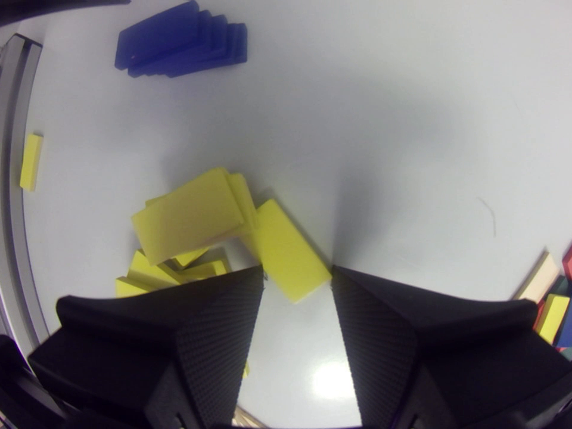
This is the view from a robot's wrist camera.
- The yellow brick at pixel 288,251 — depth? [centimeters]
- 11.2 centimeters.
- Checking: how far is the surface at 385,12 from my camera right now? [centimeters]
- 10.2 centimeters.
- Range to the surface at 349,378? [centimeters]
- 11.9 centimeters.
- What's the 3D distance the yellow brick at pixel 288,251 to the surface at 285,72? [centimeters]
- 7.9 centimeters.
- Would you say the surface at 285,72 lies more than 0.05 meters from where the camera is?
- Yes.
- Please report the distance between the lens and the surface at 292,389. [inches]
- 4.8 inches.
